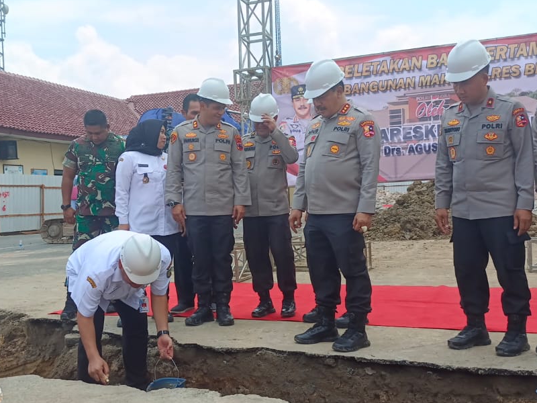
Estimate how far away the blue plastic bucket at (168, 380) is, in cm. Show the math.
Endpoints: (147, 386), (185, 386)
Actual size: about 21.4 cm
Apparent size = 185 - 147 = 38 px
Focal length: about 570 px
Depth = focal length * actual size / apparent size = 570 * 21.4 / 38 = 321.0 cm
